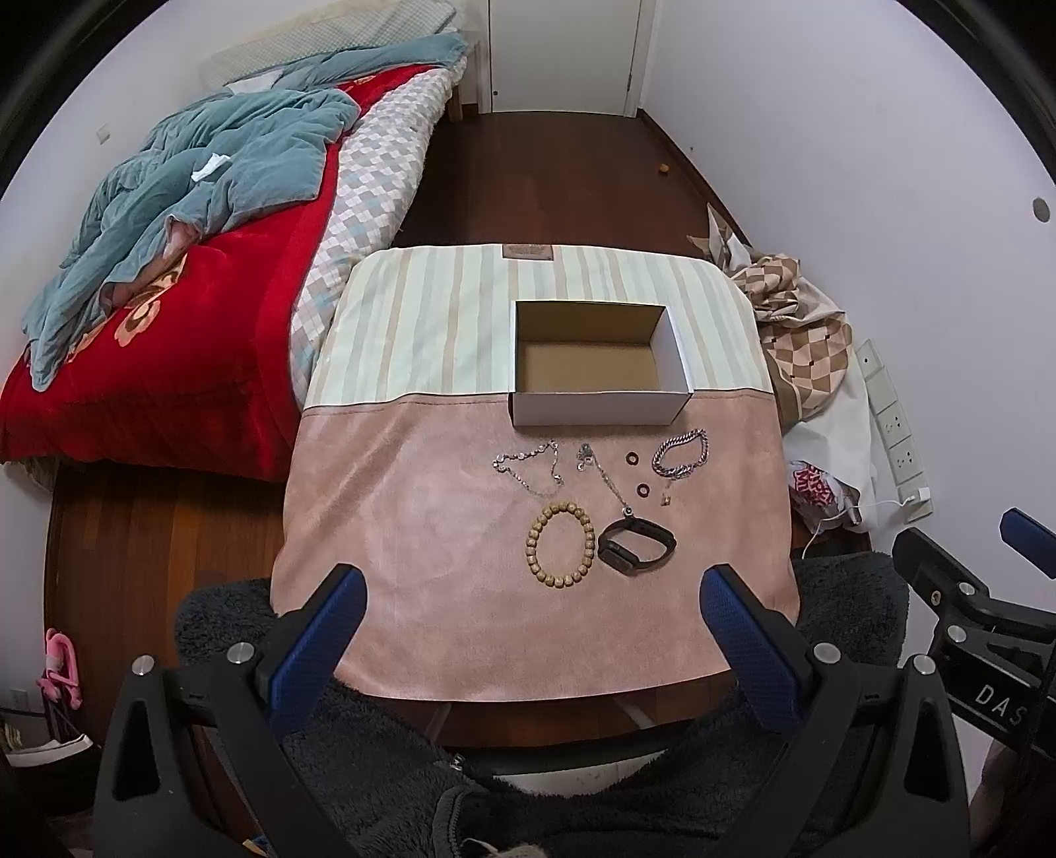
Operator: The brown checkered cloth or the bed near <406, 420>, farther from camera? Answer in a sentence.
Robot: That would be the brown checkered cloth.
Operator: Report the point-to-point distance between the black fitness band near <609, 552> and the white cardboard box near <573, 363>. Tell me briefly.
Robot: Estimated: 8.8in.
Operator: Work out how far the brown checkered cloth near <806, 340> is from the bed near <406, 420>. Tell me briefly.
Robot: About 35.4in.
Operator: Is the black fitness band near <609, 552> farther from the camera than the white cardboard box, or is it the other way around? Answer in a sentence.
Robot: I'd go with the white cardboard box.
